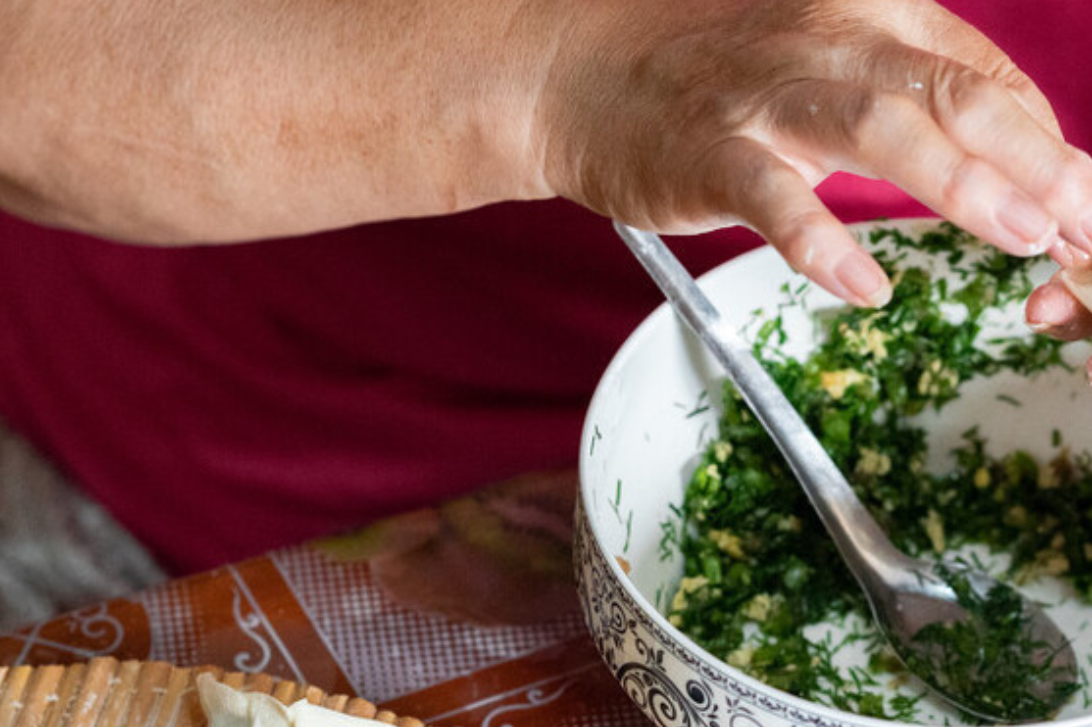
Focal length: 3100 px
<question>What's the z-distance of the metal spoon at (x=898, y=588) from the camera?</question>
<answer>That's 0.896 meters.</answer>
